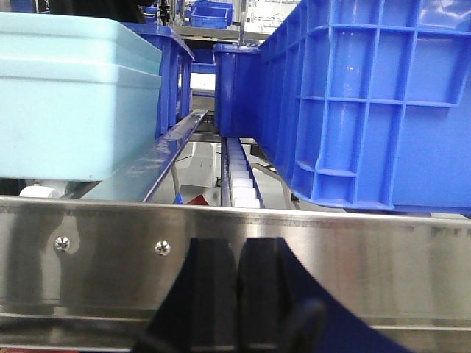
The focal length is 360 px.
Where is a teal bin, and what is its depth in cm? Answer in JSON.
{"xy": [74, 95], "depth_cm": 28.5}
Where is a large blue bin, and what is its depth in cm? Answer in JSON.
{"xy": [367, 110], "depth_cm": 25.6}
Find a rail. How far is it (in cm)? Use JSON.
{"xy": [352, 257], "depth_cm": 22.8}
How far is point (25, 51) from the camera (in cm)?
27.6
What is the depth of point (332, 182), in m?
0.270
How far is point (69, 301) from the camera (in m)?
0.217
